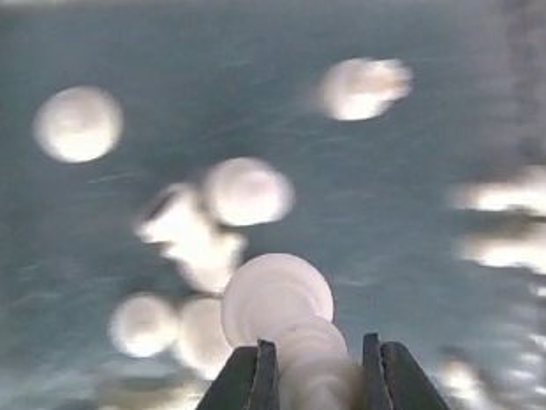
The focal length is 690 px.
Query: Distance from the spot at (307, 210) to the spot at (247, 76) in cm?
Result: 4.3
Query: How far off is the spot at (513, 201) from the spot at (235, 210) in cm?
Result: 8.4
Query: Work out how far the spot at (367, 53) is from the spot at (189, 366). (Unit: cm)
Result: 10.5
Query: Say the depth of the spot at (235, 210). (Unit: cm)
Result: 19.6
